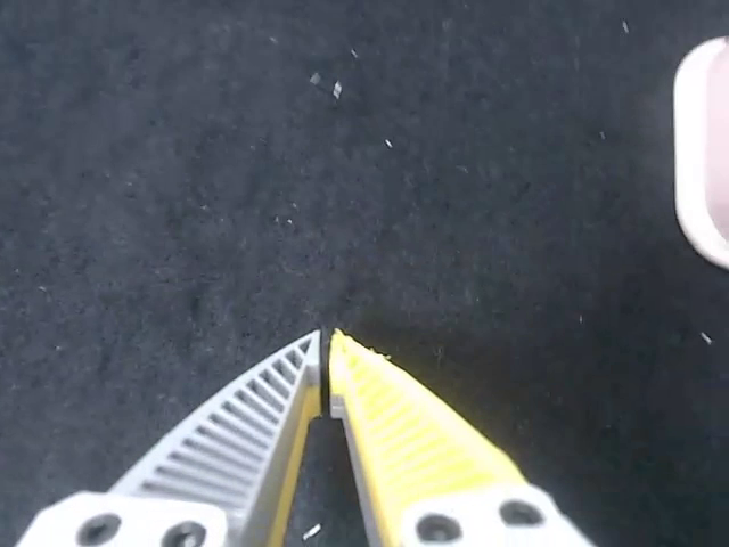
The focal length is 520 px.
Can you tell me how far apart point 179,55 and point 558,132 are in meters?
0.12

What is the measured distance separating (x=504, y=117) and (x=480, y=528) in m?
0.12

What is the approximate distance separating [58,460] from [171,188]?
0.264ft

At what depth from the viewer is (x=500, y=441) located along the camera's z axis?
0.14 m

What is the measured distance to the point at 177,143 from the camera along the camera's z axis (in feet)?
0.51

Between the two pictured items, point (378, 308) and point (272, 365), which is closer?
point (272, 365)

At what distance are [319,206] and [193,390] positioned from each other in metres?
0.06

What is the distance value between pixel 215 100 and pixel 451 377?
10.8 cm

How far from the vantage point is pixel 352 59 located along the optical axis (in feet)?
0.54

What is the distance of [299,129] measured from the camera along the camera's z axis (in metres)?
0.16

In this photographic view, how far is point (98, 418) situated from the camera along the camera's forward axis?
0.462 ft

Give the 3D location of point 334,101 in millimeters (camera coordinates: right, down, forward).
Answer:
(-6, -51, 161)

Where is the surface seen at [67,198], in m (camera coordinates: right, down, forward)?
(-0.083, -0.020, 0.152)

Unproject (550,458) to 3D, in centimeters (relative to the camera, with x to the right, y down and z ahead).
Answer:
(5.2, 5.0, 13.7)

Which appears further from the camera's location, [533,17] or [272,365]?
[533,17]

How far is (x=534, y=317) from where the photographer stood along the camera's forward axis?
0.474ft

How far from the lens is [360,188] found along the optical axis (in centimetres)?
15.5

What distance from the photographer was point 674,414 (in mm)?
144

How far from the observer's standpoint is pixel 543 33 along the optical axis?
0.17 metres

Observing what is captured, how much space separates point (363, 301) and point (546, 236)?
0.06 metres
